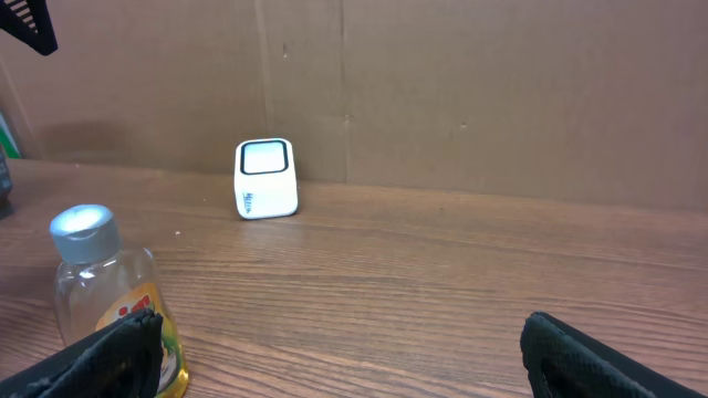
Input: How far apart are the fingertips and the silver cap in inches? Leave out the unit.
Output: 7.3
